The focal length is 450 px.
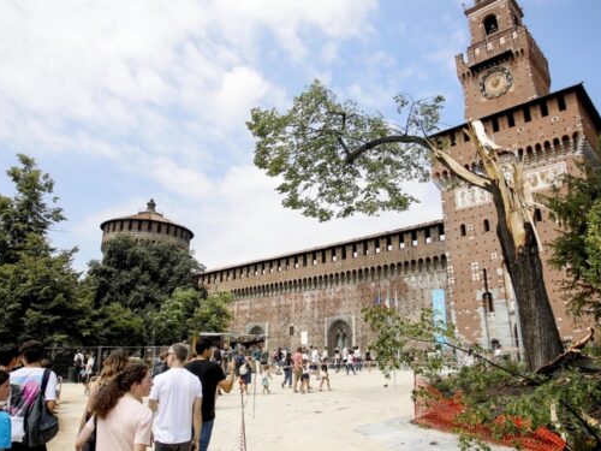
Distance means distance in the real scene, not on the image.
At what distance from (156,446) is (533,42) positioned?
1154 inches

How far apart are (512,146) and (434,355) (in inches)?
864

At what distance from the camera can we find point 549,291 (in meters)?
20.7

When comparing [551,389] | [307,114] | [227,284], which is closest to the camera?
[551,389]

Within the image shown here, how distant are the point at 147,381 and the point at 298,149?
791 centimetres

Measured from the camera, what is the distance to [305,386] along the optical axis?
50.6ft

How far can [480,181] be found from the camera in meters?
9.10

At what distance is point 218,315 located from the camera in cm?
2954

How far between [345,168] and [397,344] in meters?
7.48

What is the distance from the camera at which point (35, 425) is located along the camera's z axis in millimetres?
3429

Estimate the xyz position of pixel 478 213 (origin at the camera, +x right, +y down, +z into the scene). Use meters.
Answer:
(9.53, -0.64, 24.21)

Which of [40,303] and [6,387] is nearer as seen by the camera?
[6,387]

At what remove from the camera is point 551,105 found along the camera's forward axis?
22.3 m

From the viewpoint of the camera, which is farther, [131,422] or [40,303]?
[40,303]

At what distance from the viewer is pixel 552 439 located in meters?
5.64

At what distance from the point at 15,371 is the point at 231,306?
3495 centimetres

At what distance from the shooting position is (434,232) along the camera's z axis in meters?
27.8

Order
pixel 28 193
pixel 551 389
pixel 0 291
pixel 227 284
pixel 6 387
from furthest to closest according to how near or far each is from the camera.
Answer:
pixel 227 284 > pixel 28 193 > pixel 0 291 > pixel 551 389 > pixel 6 387

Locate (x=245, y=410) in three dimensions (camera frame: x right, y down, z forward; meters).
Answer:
(-1.27, 4.29, 10.41)

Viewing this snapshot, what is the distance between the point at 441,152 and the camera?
9495 millimetres

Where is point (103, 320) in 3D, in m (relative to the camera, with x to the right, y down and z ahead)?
(-9.86, 4.77, 22.40)

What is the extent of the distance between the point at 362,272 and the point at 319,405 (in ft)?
65.7

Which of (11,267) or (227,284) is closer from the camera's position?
(11,267)
